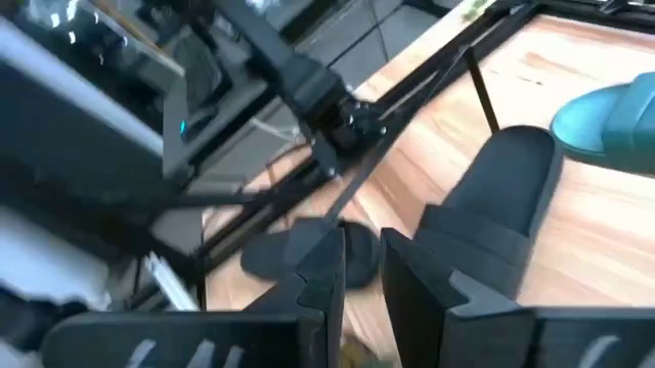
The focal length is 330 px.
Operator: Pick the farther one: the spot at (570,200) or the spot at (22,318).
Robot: the spot at (22,318)
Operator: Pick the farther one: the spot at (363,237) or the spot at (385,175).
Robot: the spot at (385,175)
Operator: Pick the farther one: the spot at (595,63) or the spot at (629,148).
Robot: the spot at (595,63)
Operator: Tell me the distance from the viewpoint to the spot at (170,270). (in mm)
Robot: 562 mm
